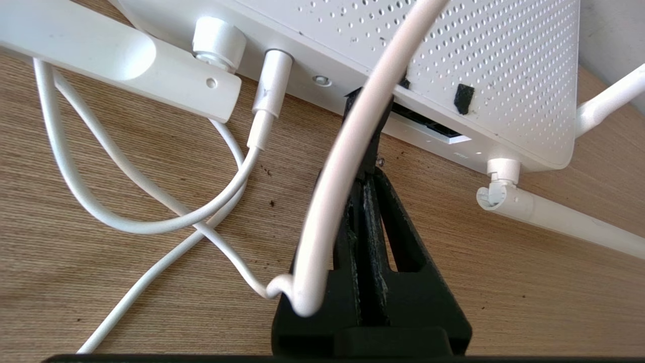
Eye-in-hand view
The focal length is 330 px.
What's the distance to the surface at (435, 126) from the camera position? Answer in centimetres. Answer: 14.3
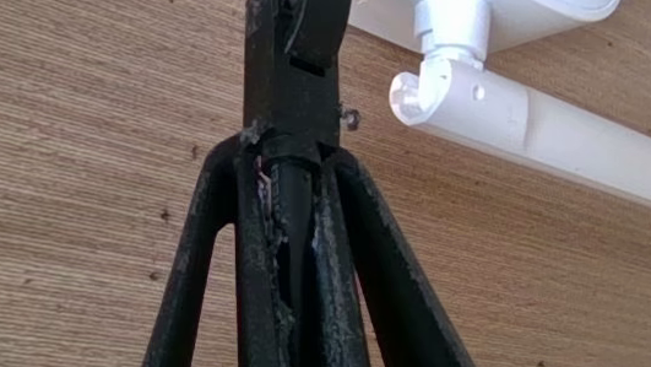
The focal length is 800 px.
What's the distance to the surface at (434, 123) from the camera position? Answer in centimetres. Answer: 15.1
